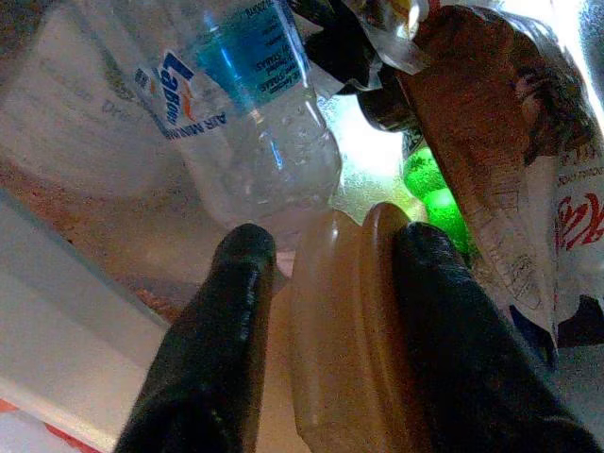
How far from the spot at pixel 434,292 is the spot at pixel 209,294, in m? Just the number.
0.041

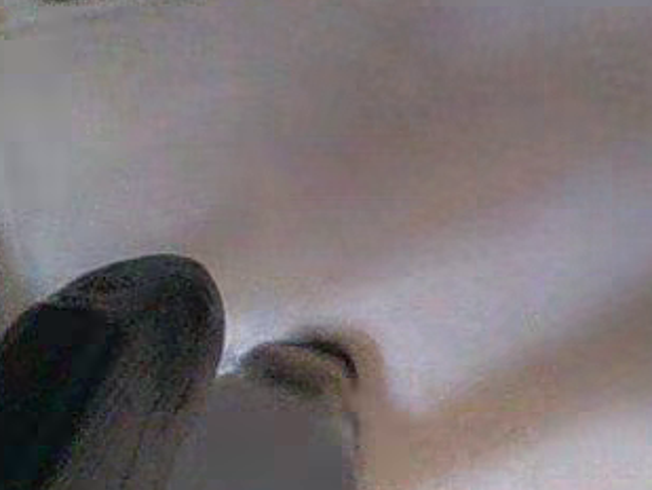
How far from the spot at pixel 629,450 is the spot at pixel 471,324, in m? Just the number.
0.147

